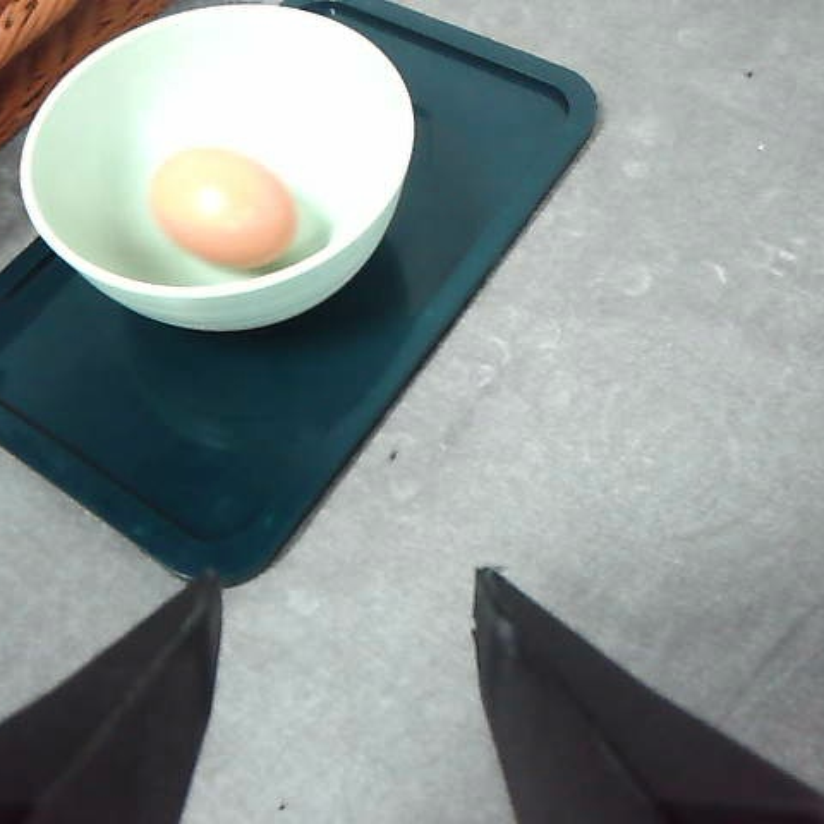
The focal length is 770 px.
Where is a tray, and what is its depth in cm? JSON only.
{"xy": [201, 442], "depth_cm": 27.6}
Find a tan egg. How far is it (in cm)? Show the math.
Pixel: (220, 205)
Edges: (157, 173), (290, 240)
Span in the image = sqrt((290 - 157)^2 + (240 - 173)^2) = 149 px
Physical span ≈ 5.3 cm
Distance = focal length * physical span / span in the image = 770 * 5.3 / 149 = 27.4 cm
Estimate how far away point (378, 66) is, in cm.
27.6
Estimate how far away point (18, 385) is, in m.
0.292
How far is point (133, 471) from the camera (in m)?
0.272
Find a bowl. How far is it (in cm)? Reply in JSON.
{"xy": [278, 84], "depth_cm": 31.1}
